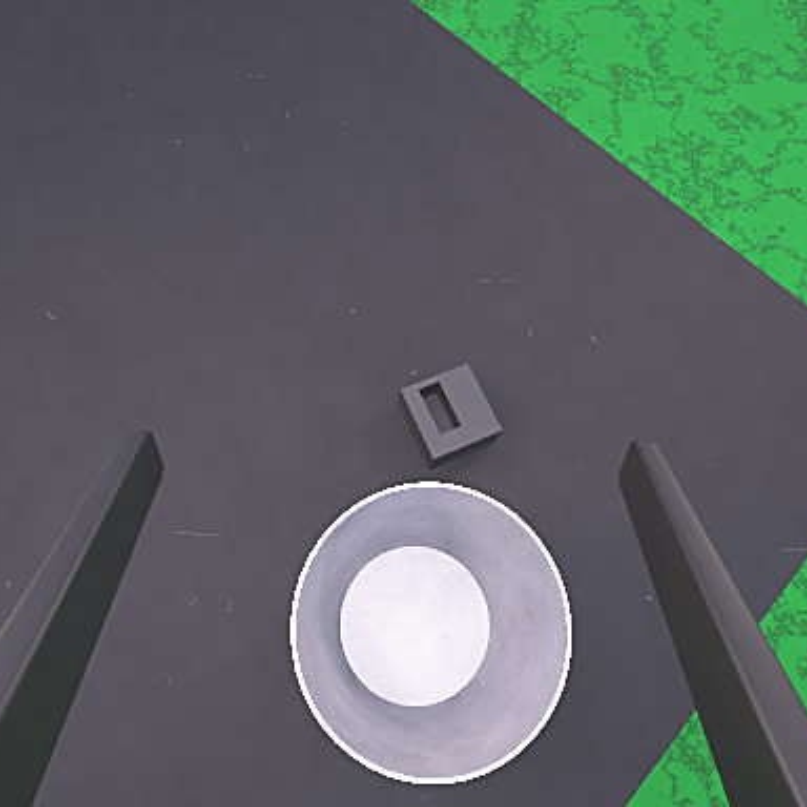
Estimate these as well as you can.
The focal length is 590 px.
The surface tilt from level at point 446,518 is 81°.
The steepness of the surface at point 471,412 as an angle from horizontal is 1°.
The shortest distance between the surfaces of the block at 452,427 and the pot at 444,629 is 2.4 inches.
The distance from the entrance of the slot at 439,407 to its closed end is 1.1 inches.
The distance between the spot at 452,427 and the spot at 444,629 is 7.0 inches.
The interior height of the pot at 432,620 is 5.6 inches.
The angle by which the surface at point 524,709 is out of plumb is 8°.
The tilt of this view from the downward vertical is 21°.
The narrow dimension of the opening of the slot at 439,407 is 0.8 inches.
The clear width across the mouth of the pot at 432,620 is 6.7 inches.
